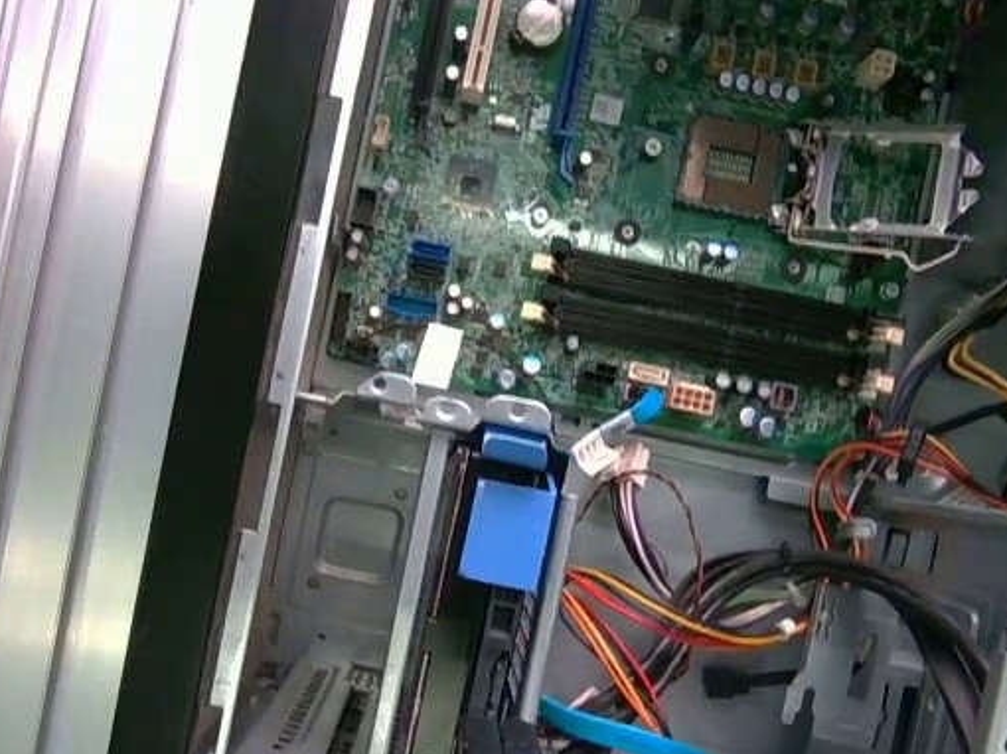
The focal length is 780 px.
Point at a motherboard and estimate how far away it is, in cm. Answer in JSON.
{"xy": [638, 178], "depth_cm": 34.0}
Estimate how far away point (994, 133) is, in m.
0.312
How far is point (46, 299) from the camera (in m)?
0.360
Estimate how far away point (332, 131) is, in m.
0.190
